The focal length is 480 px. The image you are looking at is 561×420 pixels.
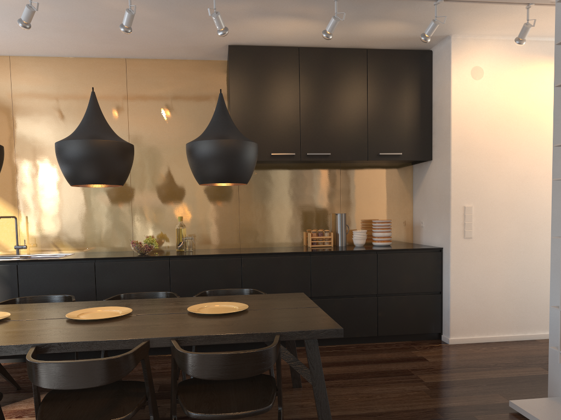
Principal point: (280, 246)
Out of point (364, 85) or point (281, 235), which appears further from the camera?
point (281, 235)

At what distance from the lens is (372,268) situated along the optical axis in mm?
4489

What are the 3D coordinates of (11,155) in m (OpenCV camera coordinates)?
(-2.60, -0.88, 4.68)

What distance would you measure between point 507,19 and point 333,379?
323 centimetres

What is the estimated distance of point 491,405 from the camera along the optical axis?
121 inches

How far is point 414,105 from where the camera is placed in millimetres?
4675

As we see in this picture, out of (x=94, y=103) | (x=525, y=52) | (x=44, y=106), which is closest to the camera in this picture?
(x=94, y=103)

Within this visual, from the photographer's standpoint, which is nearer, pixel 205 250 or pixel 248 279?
pixel 248 279

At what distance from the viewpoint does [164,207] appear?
16.1ft

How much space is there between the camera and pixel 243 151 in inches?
103

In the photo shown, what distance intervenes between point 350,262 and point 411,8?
2.14 metres

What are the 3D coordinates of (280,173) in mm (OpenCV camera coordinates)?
(-3, -761, 5021)

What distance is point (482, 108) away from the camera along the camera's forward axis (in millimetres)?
4376

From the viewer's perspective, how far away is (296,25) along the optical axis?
401 centimetres

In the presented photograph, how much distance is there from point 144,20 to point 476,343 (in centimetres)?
401

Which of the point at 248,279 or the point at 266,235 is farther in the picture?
the point at 266,235

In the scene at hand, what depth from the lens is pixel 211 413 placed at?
6.78 feet

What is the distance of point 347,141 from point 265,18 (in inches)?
53.1

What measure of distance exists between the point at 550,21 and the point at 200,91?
125 inches

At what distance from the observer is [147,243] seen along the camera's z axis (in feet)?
14.4

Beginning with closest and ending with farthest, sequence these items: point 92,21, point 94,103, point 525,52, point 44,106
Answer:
point 94,103 → point 92,21 → point 525,52 → point 44,106

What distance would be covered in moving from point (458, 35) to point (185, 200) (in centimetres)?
297

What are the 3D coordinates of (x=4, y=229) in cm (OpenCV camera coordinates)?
(-269, -16, 471)
